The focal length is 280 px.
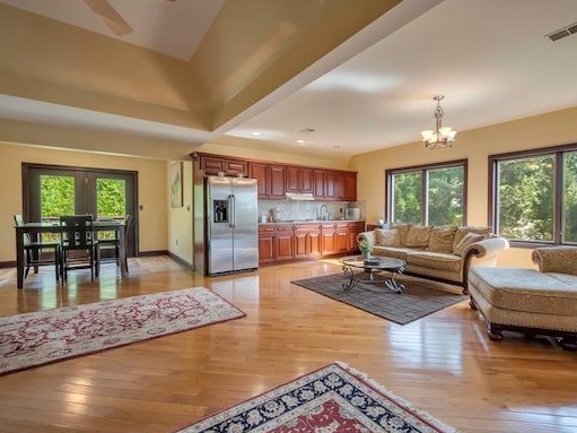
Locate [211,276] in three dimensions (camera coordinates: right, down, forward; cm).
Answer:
(-129, 104, 491)

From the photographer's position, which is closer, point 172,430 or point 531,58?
point 172,430

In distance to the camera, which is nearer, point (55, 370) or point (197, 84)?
point (55, 370)

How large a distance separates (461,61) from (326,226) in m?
4.36

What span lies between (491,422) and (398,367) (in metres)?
0.63

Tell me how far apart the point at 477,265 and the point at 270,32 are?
3.81m

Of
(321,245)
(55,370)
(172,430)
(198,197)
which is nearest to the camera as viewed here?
(172,430)

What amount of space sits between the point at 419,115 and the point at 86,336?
4857 mm

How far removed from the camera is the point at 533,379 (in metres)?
1.74

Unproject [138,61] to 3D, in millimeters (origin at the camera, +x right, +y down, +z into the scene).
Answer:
(-1850, -1933, 3674)

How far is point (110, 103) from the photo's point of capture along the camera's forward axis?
3.62 m

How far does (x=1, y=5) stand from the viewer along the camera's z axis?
9.83 ft

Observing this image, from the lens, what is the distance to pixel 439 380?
69.6 inches

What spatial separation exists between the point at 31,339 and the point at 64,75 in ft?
9.05

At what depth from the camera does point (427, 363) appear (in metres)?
1.98

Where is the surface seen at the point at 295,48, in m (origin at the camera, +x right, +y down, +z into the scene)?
(0.08, -1.50, 2.50)

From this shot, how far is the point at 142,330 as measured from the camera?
2752 mm

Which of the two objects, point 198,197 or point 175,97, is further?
point 198,197

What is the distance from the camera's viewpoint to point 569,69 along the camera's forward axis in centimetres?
263

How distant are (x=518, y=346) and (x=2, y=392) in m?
3.78

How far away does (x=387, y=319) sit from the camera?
9.28ft

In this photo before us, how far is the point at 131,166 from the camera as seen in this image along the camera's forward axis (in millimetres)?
6787

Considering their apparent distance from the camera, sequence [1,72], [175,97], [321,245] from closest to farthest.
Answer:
[1,72] → [175,97] → [321,245]
